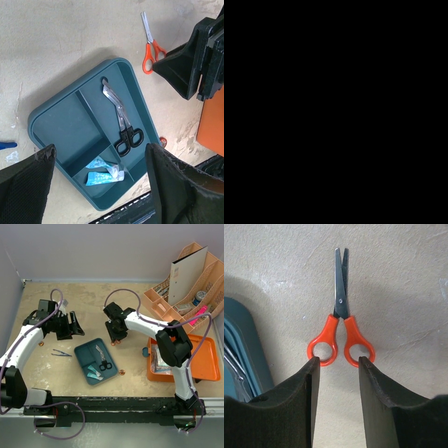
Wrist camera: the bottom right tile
The depth of the worktop seen at (443, 280) is 124mm.
The estimated distance from the worktop seen at (443, 280) to the orange scissors seen at (352, 330) is 67mm.
Seen from the camera, the spot at (371, 297) lies at a depth of 135mm.
